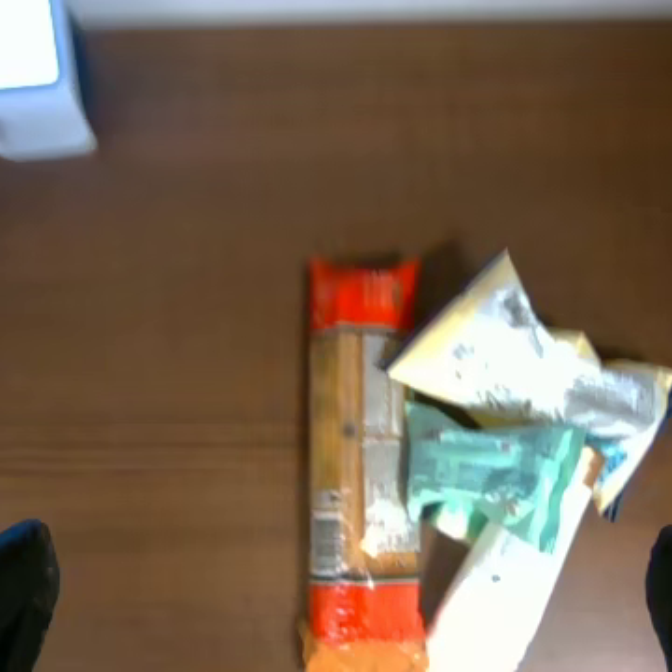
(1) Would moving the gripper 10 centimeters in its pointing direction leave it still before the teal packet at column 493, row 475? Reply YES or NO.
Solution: YES
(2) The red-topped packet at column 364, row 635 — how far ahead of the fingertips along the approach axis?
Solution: The forward offset of the red-topped packet at column 364, row 635 from the gripper's fingertips along the approach axis is 21.7 centimeters.
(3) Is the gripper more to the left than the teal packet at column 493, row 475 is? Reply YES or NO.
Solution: YES
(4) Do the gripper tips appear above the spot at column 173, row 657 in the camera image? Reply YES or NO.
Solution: YES.
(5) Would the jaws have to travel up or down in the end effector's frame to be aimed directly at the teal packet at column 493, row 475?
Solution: In the tool frame, pointing straight at the teal packet at column 493, row 475 requires the gripper to move down.
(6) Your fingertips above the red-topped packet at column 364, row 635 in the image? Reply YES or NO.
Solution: YES.
